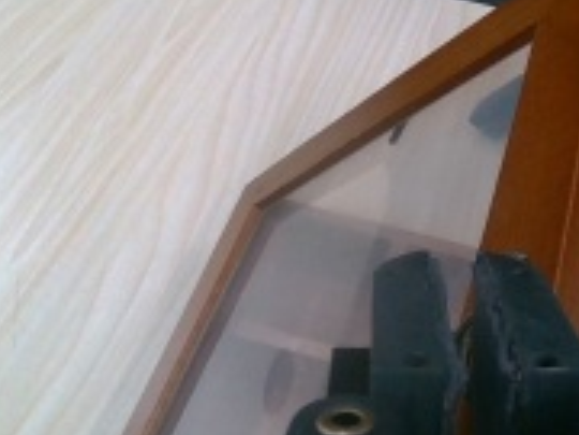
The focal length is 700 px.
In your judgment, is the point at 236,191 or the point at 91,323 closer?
the point at 91,323

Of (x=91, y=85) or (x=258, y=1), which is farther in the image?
(x=258, y=1)

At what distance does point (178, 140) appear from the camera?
0.42m

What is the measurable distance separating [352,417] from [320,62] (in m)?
0.40

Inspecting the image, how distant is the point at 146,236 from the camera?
381 millimetres

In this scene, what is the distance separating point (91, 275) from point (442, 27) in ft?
0.90

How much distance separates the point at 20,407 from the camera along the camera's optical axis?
1.075ft

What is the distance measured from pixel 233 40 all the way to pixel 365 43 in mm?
86

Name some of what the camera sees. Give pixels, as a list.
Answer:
- pane (349, 269)

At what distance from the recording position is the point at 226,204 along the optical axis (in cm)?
38.8

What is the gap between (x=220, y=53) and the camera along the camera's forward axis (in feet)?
1.52

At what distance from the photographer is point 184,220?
38.5 centimetres

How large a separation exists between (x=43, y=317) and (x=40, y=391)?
0.04 meters

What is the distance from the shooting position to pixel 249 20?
1.583 feet

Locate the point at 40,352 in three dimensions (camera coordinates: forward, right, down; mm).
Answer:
(344, -116, 64)

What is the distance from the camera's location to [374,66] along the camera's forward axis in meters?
0.45

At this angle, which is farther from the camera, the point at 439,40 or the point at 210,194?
the point at 439,40

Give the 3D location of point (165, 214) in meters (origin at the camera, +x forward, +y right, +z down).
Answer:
(0.389, -0.065, -0.001)
